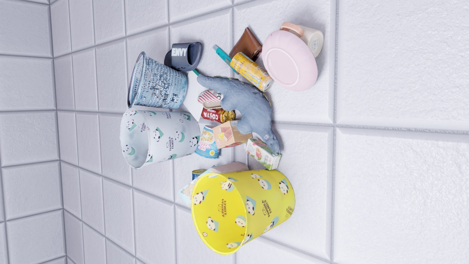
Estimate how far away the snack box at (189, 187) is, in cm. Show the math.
Endpoints: (210, 168), (187, 206)
True size ≈ 16.6 cm
Size in pixels = √((210 - 187)² + (206 - 168)²) = 44 px
Focal length ≈ 340 px
Distance = focal length · true size / size in pixels = 340 · 16.6 / 44 = 128.3 cm
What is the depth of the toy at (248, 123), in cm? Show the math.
Endpoints: (216, 76), (280, 153)
True size ≈ 32.0 cm
Size in pixels = √((280 - 216)² + (153 - 76)²) = 100 px
Distance = focal length · true size / size in pixels = 340 · 32.0 / 100 = 108.8 cm
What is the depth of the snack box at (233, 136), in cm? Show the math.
Endpoints: (216, 145), (252, 134)
True size ≈ 13.0 cm
Size in pixels = √((252 - 216)² + (145 - 134)²) = 38 px
Distance = focal length · true size / size in pixels = 340 · 13.0 / 38 = 116.3 cm
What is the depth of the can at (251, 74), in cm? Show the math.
Endpoints: (232, 57), (271, 86)
True size ≈ 15.3 cm
Size in pixels = √((271 - 232)² + (86 - 57)²) = 49 px
Distance = focal length · true size / size in pixels = 340 · 15.3 / 49 = 106.2 cm
